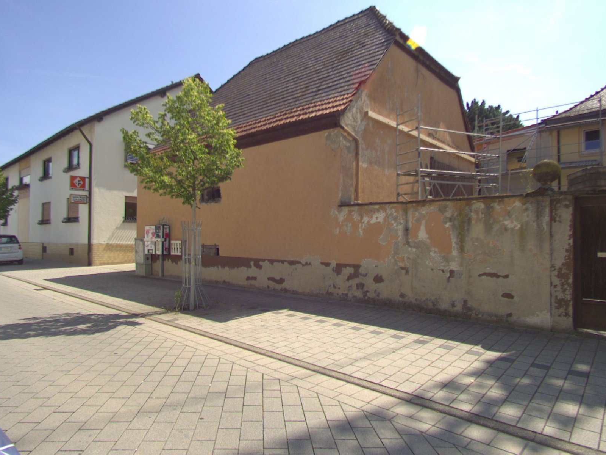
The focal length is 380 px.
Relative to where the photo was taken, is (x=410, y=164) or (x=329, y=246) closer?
(x=329, y=246)

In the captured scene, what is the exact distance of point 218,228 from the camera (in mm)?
11374

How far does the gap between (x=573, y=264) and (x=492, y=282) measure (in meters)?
1.15

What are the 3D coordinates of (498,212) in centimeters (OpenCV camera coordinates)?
(329, -25, 664)

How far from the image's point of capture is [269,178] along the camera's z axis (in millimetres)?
10070

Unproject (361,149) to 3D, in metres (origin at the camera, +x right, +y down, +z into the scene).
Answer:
(1.43, -1.86, 9.38)

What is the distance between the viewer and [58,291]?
10.0m

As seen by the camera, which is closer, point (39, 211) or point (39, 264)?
point (39, 264)

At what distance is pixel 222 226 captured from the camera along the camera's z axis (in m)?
11.3

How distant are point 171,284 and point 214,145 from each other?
522 cm

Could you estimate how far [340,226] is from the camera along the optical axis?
8.65 m

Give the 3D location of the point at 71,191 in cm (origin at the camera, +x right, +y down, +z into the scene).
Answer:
(-1264, -192, 1972)

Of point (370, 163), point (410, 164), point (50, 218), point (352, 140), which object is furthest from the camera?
point (50, 218)

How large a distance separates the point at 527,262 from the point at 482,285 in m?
0.79

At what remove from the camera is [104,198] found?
18.2 meters

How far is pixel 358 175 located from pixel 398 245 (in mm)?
2150

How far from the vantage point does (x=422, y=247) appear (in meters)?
7.44

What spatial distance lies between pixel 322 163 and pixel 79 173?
623 inches

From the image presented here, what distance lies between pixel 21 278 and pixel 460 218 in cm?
1450

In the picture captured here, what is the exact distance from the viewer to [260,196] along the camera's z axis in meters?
10.3

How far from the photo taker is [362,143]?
943 cm

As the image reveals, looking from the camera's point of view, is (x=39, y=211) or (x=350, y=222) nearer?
(x=350, y=222)

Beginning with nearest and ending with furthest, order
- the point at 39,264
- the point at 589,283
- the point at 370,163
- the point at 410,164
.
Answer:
the point at 589,283, the point at 370,163, the point at 410,164, the point at 39,264
